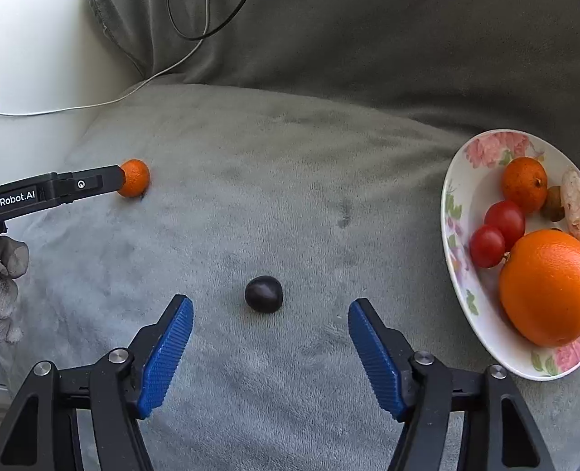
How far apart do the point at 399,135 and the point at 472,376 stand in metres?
0.190

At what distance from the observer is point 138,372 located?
0.211 ft

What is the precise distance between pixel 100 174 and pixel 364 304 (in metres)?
0.181

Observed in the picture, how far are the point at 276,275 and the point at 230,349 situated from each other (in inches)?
2.27

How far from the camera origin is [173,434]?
141mm

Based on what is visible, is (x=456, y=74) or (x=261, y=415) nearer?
(x=261, y=415)

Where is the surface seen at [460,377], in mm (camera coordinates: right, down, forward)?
(55, 45, 68)

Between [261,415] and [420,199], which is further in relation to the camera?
[420,199]

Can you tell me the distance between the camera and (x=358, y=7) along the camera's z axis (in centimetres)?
16.6

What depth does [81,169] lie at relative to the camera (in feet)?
0.901

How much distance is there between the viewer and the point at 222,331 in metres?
0.172

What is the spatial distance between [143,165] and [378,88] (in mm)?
235

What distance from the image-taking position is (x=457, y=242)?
144mm

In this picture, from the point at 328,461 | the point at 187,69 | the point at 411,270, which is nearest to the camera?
the point at 328,461

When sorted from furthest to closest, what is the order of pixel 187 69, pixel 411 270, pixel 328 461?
pixel 187 69 > pixel 411 270 > pixel 328 461

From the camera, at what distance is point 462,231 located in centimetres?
14.9

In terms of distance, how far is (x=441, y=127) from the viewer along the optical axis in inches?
8.65

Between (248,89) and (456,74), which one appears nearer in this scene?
(456,74)

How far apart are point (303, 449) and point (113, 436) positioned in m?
0.131

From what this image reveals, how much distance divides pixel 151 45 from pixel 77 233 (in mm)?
271

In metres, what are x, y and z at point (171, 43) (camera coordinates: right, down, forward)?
(-0.148, -0.250, 0.275)

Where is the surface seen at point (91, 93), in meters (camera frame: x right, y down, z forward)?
(-0.291, -0.211, 0.297)

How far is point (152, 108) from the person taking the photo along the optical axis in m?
0.288
